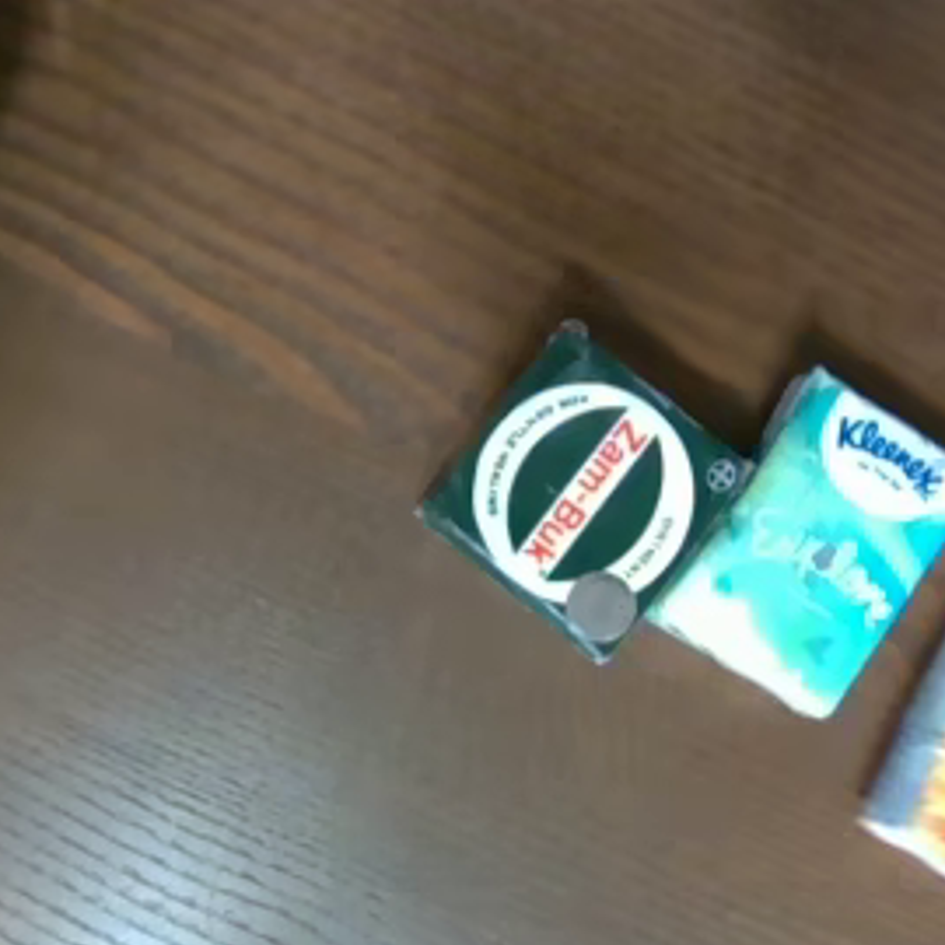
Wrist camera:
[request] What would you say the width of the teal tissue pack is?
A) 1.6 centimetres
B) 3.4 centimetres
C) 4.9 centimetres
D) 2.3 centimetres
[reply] C
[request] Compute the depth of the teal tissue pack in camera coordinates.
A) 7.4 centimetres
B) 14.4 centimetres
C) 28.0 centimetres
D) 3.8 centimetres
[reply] C
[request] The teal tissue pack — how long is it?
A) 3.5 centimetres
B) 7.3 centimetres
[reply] B
